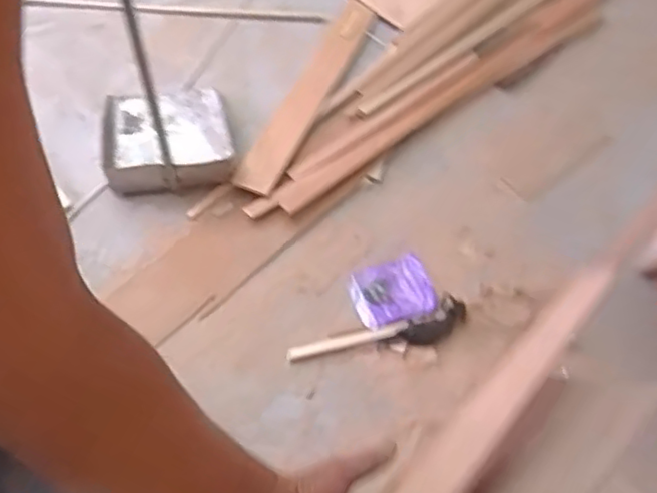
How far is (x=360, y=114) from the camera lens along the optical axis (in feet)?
5.37

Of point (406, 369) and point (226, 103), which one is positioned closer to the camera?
point (406, 369)

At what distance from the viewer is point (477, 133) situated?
1614mm

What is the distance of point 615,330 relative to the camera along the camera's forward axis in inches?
58.77

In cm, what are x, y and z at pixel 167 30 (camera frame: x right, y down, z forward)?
(-43.2, -58.0, 170.8)

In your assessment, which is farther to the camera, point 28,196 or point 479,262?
point 479,262

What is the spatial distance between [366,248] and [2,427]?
1217 mm

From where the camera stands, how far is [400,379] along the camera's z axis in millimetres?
1341

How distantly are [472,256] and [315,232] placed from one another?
0.38 meters

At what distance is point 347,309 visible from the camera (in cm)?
143.2

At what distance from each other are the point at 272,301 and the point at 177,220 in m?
0.30

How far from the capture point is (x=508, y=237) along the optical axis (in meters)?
1.49

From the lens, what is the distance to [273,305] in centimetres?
143.9

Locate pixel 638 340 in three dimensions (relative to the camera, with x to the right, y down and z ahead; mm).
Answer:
(710, 214, 1456)

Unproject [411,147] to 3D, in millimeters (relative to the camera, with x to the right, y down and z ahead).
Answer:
(209, -250, 1612)

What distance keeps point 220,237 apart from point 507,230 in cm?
67.5

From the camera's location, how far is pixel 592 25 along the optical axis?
182.7 cm

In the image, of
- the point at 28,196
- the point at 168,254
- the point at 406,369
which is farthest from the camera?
the point at 168,254

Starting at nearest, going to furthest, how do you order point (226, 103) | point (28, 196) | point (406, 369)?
point (28, 196), point (406, 369), point (226, 103)

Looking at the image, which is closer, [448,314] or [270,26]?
[448,314]

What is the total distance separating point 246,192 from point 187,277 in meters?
0.24

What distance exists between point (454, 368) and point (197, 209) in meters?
0.69

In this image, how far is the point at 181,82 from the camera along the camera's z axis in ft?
5.40
